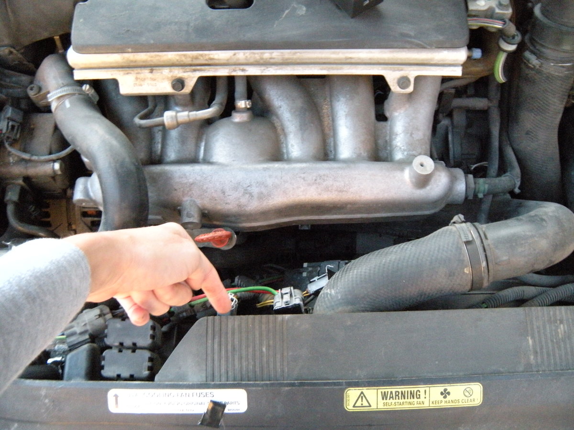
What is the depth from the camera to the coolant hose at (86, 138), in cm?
65.0
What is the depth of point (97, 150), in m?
0.610
